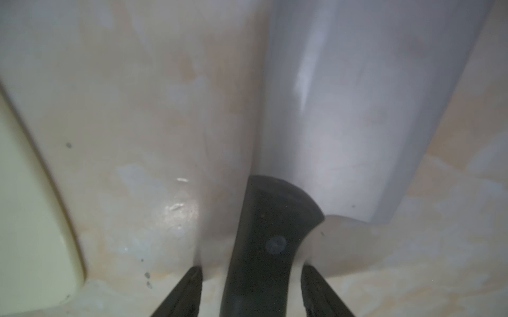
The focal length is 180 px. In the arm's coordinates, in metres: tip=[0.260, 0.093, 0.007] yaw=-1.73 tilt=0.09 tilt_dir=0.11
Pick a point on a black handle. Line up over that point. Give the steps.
Black handle: pixel (281, 214)
Where the gripper would land: (252, 264)
Gap right in the image ≈ 0.011 m
Gap up in the image ≈ 0.038 m
Image right, in the arm's axes = (cos(yaw), sin(yaw)) = (cos(-1.73), sin(-1.73)) = (-0.159, -0.987)
Image up, in the arm's axes = (-sin(yaw), cos(yaw)) = (0.987, -0.159)
Move = gap right × image right + gap up × image up = 0.011 × (-0.159, -0.987) + 0.038 × (0.987, -0.159) = (0.036, -0.017) m
New position = tip + move = (0.260, 0.093) + (0.036, -0.017) = (0.296, 0.076) m
Distance to move = √(0.036² + (-0.017)²) = 0.040 m
Lined up already (within 0.02 m)? 0.040 ≥ 0.02, so no
